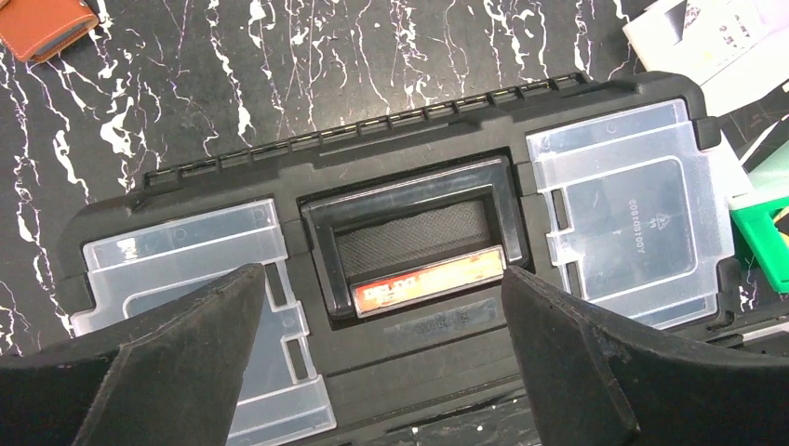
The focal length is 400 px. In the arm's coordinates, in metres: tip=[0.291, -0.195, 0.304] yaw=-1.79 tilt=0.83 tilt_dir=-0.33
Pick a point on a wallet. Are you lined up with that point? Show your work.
Wallet: pixel (42, 23)
Going straight down, the gripper lands at: (364, 249)
Gap right in the picture ≈ -0.283 m
Gap up in the picture ≈ 0.189 m
Picture right, in the arm's axes = (cos(yaw), sin(yaw)) = (cos(-1.79), sin(-1.79)) = (-0.217, -0.976)
Picture up, in the arm's axes = (-sin(yaw), cos(yaw)) = (0.976, -0.217)
Move = gap right × picture right + gap up × picture up = -0.283 × (-0.217, -0.976) + 0.189 × (0.976, -0.217) = (0.246, 0.235) m
New position = tip + move = (0.291, -0.195) + (0.246, 0.235) = (0.537, 0.040) m
Length of the move = √(0.246² + 0.235²) = 0.340 m
Lined up (within 0.02 m)? 0.340 ≥ 0.02, so no
